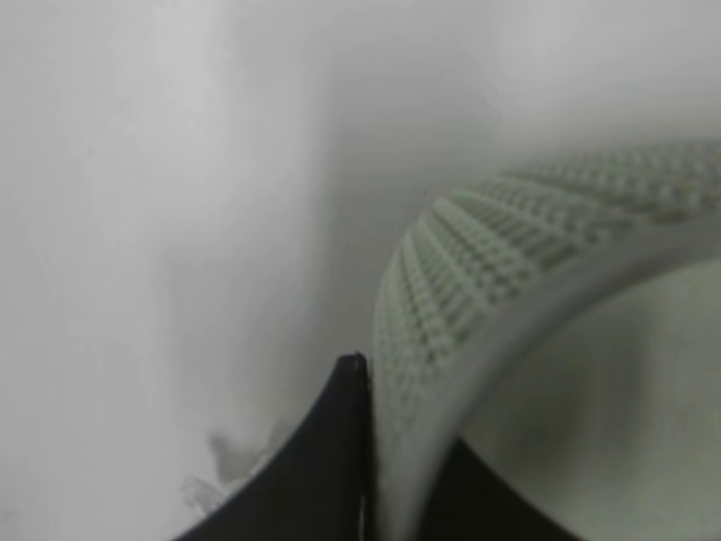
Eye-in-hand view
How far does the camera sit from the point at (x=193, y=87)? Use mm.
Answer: ~161 mm
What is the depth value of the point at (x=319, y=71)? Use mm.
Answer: ~163 mm
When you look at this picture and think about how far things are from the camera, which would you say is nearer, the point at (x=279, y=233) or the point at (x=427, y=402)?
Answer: the point at (x=427, y=402)
